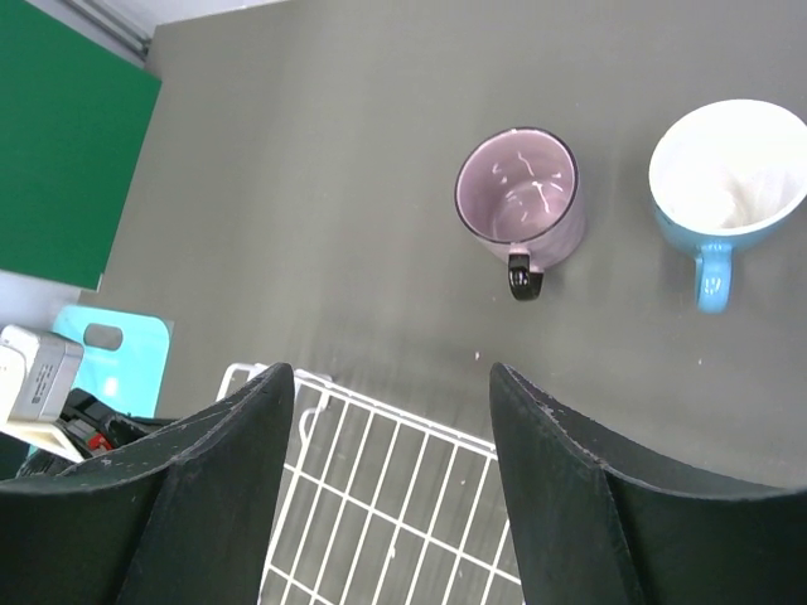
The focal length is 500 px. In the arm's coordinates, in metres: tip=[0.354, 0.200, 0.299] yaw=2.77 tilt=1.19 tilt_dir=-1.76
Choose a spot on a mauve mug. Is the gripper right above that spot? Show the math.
Mauve mug: at (520, 204)
Going straight down, the gripper lands at: (545, 419)
Error right in the picture ≈ -0.004 m
Error up in the picture ≈ 0.185 m
Picture right, in the arm's axes = (cos(yaw), sin(yaw)) = (cos(2.77), sin(2.77)) = (-0.932, 0.363)
Picture up, in the arm's axes = (-sin(yaw), cos(yaw)) = (-0.363, -0.932)
Move = error right × picture right + error up × picture up = -0.004 × (-0.932, 0.363) + 0.185 × (-0.363, -0.932) = (-0.063, -0.174) m
Goal = tip + move = (0.354, 0.200) + (-0.063, -0.174) = (0.291, 0.026) m
Length of the move = √((-0.063)² + (-0.174)²) = 0.185 m
Lined up (within 0.02 m)? 0.185 ≥ 0.02, so no
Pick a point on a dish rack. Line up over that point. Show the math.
Dish rack: at (391, 516)
Going straight down, the gripper lands at: (545, 419)
Error right in the picture ≈ -0.139 m
Error up in the picture ≈ -0.080 m
Picture right, in the arm's axes = (cos(yaw), sin(yaw)) = (cos(2.77), sin(2.77)) = (-0.932, 0.363)
Picture up, in the arm's axes = (-sin(yaw), cos(yaw)) = (-0.363, -0.932)
Move = error right × picture right + error up × picture up = -0.139 × (-0.932, 0.363) + (-0.080) × (-0.363, -0.932) = (0.159, 0.024) m
Goal = tip + move = (0.354, 0.200) + (0.159, 0.024) = (0.513, 0.224) m
Length of the move = √(0.159² + 0.024²) = 0.161 m
Lined up before moving (within 0.02 m)? 0.161 ≥ 0.02, so no
